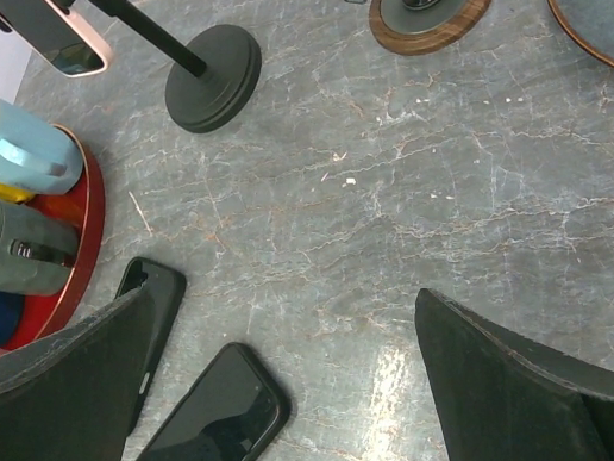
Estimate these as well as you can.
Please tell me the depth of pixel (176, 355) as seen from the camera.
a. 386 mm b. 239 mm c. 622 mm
a. 386 mm
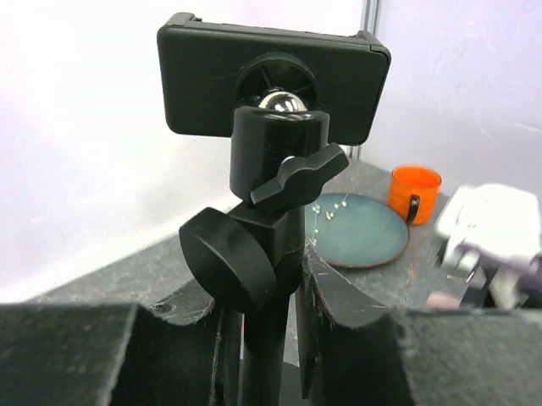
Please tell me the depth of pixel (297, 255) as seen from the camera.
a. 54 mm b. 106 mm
b. 106 mm
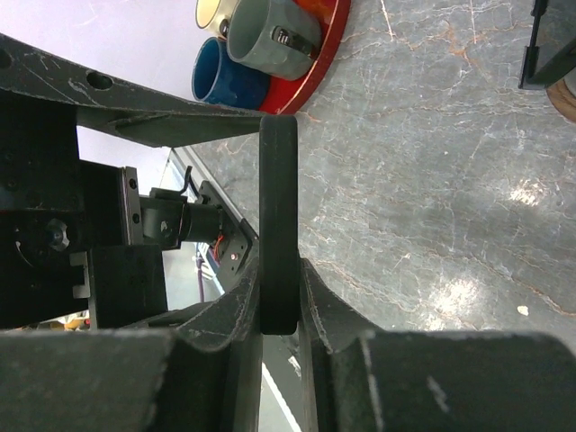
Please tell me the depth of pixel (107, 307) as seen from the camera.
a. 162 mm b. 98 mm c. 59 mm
a. 162 mm
